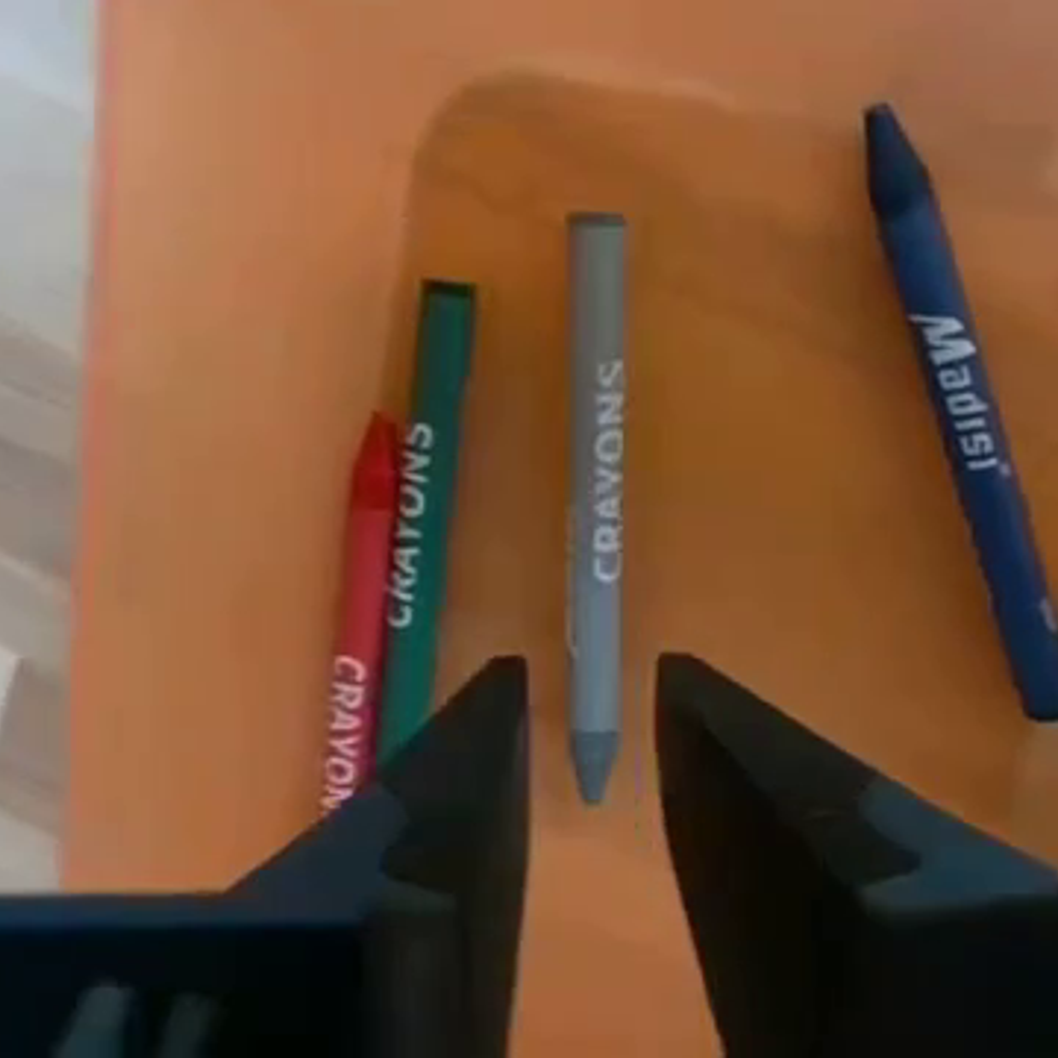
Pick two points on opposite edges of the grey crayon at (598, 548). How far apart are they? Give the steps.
Real span ≈ 8.6 cm
Edge pixels: (598, 216), (598, 800)
Span in the image = 800 - 216 = 584 px
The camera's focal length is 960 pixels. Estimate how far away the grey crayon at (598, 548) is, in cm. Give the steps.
Depth = focal length * real span / span in the image = 960 * 8.6 / 584 = 14.1 cm
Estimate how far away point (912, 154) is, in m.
0.126
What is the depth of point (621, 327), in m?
0.133
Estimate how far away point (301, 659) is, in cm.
15.6
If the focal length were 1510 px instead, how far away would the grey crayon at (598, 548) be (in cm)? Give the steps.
Depth = focal length * real span / span in the image = 1510 * 8.6 / 584 = 22.2 cm
